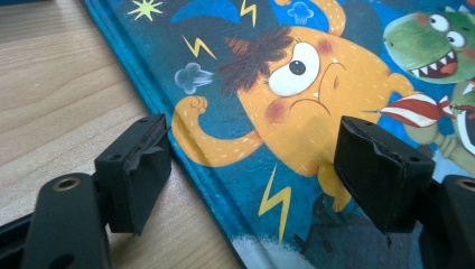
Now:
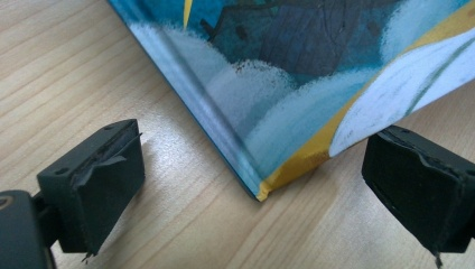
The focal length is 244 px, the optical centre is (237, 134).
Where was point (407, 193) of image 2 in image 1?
on the gripper
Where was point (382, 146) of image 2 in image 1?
on the gripper
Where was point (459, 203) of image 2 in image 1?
on the gripper
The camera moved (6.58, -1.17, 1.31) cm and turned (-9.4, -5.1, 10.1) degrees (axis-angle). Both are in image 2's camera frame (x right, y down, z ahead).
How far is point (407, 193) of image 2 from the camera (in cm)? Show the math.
Match in image 1: it moves with the camera, so can't triangulate
Depth by eye ≈ 7.0 cm
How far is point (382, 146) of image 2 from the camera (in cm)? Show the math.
Match in image 1: it moves with the camera, so can't triangulate
Depth by eye ≈ 7.8 cm
